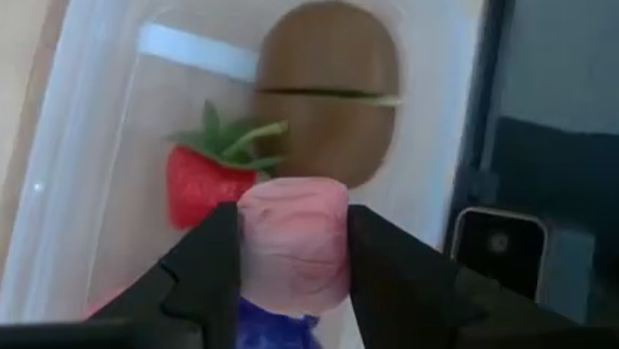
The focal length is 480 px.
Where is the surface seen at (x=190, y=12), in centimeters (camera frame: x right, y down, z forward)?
(-4.5, -6.2, 17.6)

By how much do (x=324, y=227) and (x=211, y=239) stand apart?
0.095 feet

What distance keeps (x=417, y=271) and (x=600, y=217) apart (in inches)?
24.39

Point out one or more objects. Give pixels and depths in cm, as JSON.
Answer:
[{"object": "brown kiwi", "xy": [331, 94], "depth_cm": 15.8}, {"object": "red strawberry", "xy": [210, 177], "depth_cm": 15.1}]

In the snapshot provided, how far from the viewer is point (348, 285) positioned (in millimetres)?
106

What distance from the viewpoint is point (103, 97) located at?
16.5 cm

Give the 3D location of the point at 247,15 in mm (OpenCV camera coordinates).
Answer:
(-25, -63, 185)

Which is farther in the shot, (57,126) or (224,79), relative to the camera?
(224,79)

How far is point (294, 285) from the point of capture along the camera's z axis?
0.105 meters

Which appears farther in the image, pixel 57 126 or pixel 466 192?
pixel 466 192

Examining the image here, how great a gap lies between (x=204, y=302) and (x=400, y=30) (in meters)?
0.179

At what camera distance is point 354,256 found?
100mm

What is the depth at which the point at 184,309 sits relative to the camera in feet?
0.201

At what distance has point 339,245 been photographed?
4.14 inches

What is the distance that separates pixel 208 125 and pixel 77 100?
1.86 inches

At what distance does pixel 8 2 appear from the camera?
0.151m

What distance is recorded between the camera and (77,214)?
0.538 ft

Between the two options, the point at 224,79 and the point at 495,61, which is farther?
the point at 495,61
